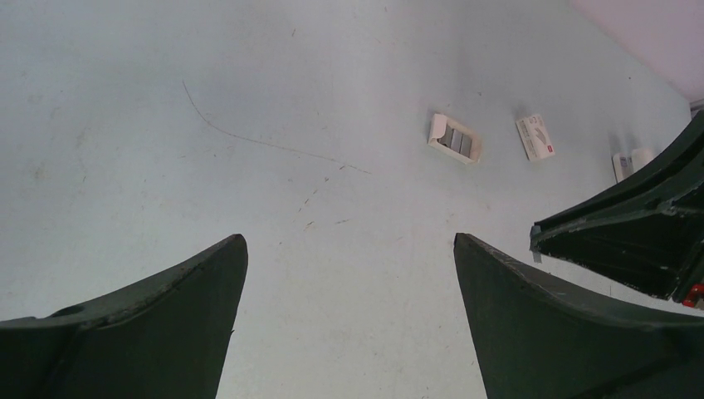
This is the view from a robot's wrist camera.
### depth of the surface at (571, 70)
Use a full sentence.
The distance between the camera and the surface at (571, 70) comes out to 528 millimetres.

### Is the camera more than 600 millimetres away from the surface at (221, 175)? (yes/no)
No.

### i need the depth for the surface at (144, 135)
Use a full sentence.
The surface at (144, 135) appears at a camera distance of 244 millimetres.

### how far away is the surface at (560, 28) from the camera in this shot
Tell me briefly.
The depth of the surface at (560, 28) is 535 millimetres.

